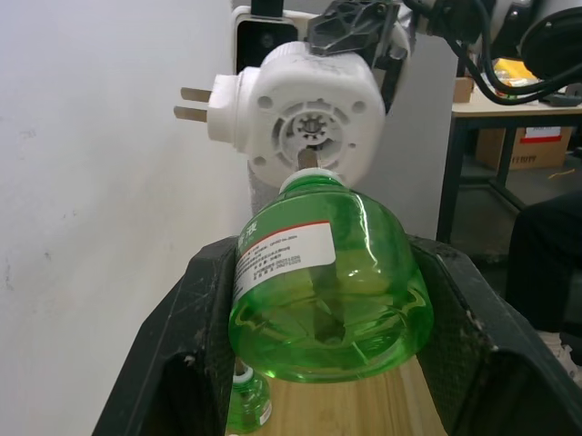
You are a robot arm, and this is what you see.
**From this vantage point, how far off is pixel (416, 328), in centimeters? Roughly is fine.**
Roughly 7 centimeters.

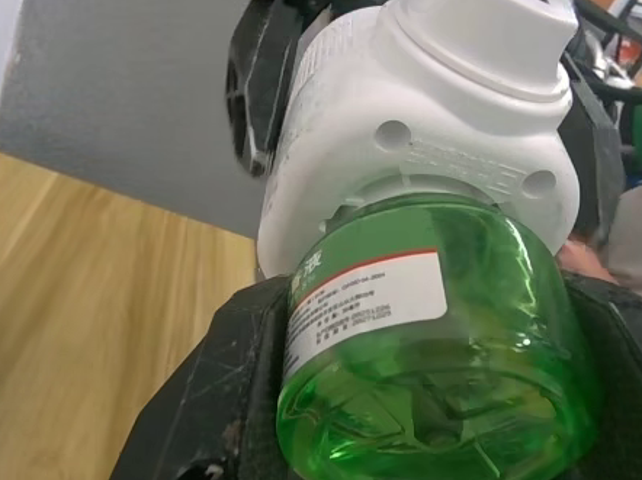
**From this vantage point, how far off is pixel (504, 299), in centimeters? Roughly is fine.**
Roughly 7 centimeters.

